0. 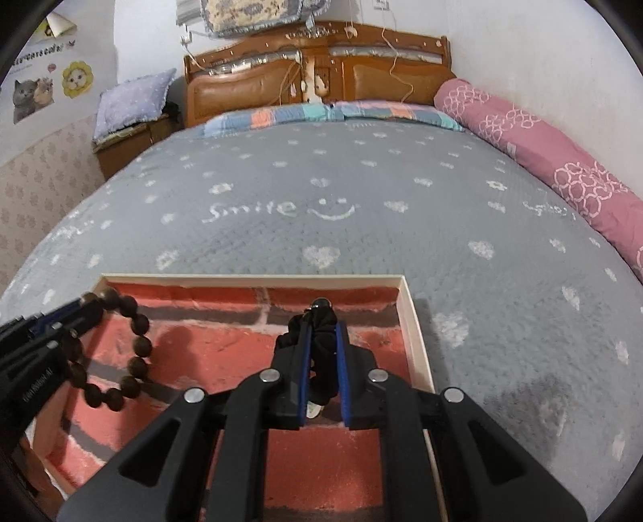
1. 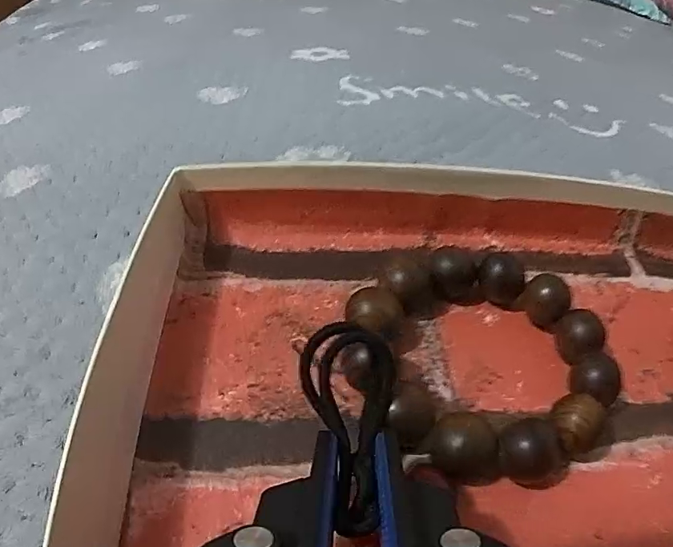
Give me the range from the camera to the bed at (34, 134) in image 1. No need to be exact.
0.32 metres.
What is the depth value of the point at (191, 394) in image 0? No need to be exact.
0.06 metres.
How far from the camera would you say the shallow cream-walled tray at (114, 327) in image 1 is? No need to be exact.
0.13 metres.
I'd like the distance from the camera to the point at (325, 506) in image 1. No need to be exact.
0.08 metres.
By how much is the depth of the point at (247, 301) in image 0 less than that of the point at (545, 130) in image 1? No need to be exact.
0.11 metres.
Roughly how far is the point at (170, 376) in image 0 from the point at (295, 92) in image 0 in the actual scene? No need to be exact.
1.53 metres.
